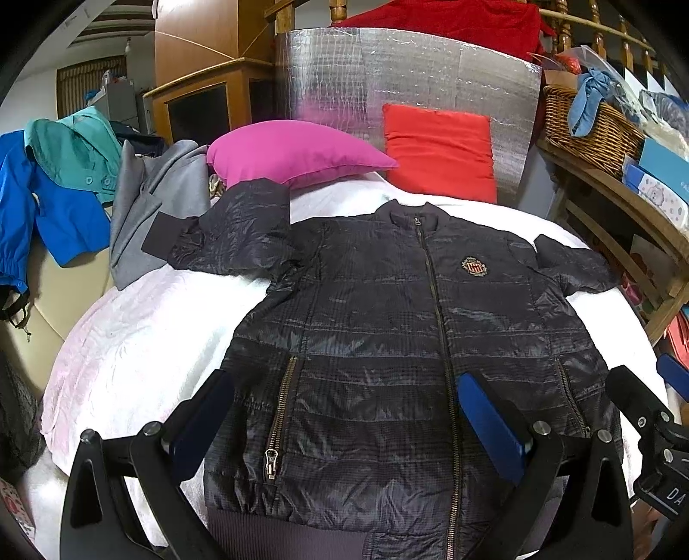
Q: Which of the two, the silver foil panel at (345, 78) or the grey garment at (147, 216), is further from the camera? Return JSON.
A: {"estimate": "silver foil panel"}
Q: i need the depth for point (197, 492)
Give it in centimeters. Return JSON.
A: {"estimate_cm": 17.4}
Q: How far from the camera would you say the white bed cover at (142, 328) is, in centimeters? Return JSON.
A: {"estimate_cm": 34.6}
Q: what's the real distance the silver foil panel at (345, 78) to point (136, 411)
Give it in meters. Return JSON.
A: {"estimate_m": 1.090}
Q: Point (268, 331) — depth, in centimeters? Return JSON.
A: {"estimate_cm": 31.1}
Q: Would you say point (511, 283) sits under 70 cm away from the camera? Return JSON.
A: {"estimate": true}
